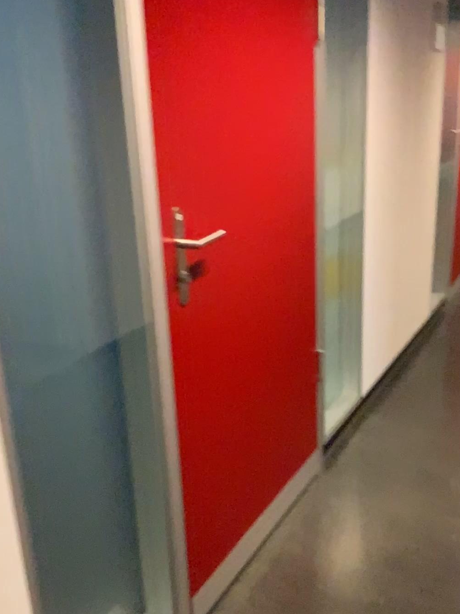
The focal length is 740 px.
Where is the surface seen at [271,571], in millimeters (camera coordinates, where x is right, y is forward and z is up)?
(125, 2189, -801)

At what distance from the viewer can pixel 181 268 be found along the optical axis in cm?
176

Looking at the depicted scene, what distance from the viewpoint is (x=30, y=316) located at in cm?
144

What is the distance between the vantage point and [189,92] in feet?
5.62

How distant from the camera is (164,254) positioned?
1.68 meters

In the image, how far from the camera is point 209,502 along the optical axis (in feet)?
6.63

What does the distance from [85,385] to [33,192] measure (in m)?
0.43

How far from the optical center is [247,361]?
7.01 ft

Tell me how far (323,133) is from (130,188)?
143 centimetres

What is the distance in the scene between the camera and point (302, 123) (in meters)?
2.34

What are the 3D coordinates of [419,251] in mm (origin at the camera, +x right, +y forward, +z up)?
(1024, 3959, 302)

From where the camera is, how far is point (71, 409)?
1587mm

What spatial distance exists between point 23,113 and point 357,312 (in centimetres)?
191

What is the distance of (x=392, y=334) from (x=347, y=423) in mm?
733

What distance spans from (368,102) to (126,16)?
1.58 meters

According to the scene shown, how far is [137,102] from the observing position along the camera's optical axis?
1544 mm

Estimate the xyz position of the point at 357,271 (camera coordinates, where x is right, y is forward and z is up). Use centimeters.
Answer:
(51, 296, 14)

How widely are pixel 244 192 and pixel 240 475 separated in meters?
0.83
